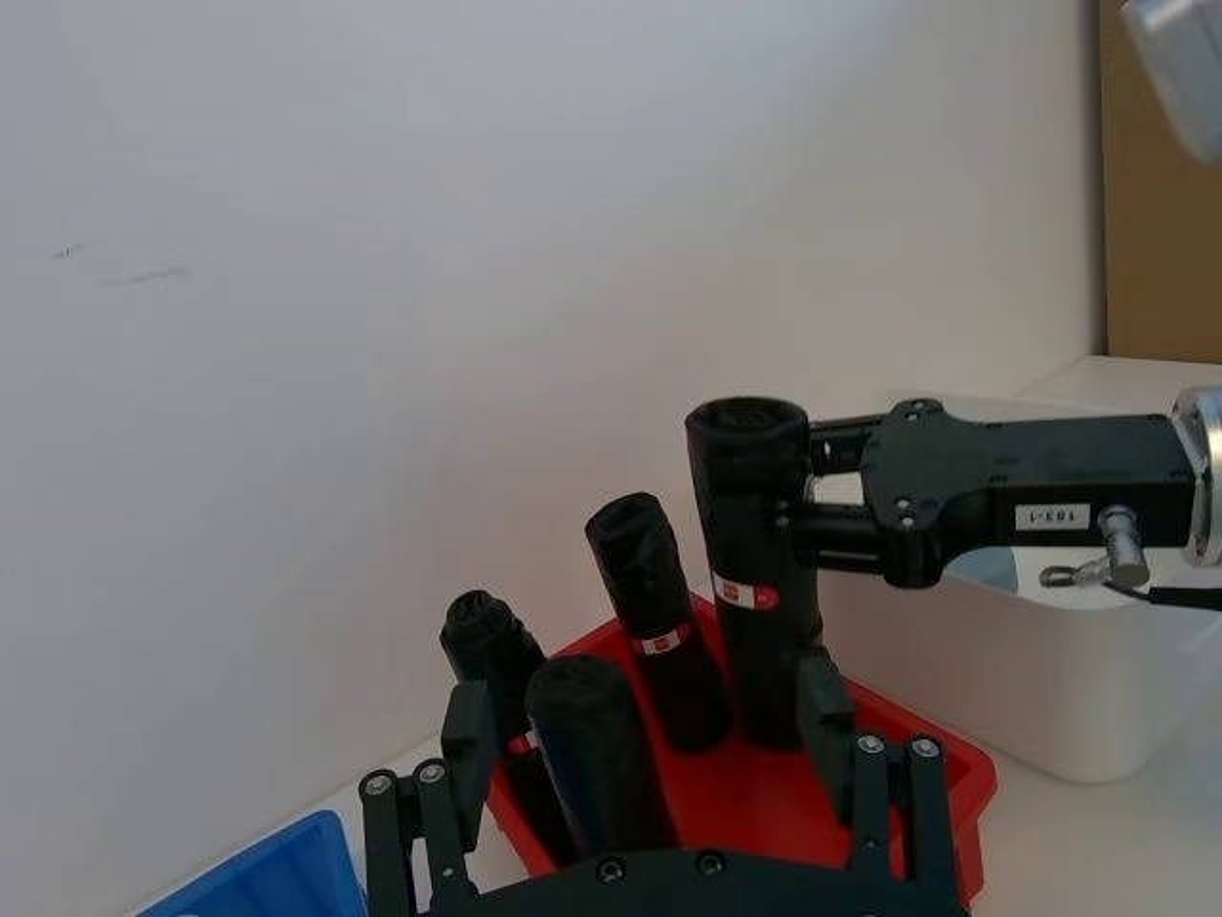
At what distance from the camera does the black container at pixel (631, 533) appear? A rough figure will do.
~15in
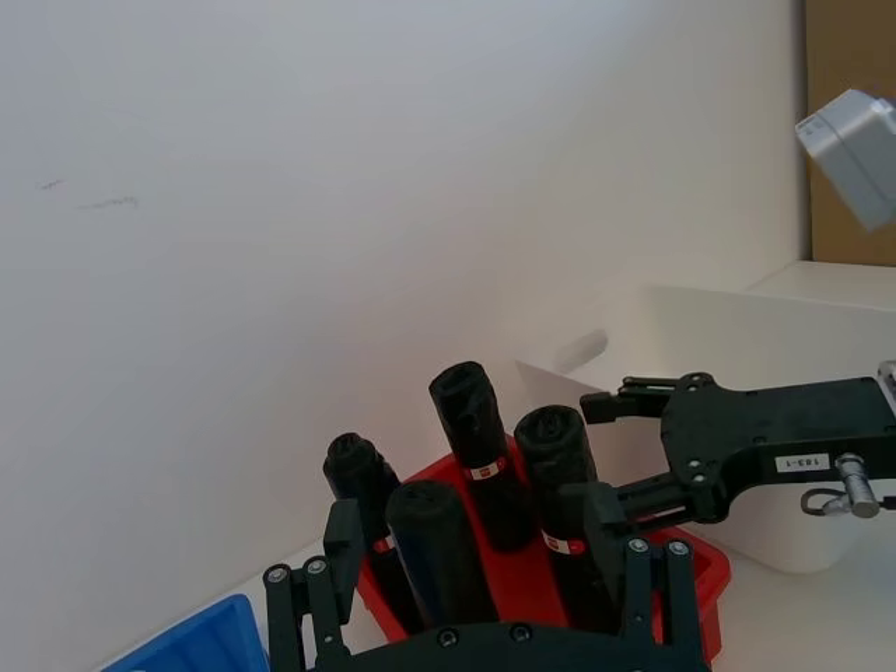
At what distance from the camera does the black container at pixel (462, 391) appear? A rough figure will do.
~15in
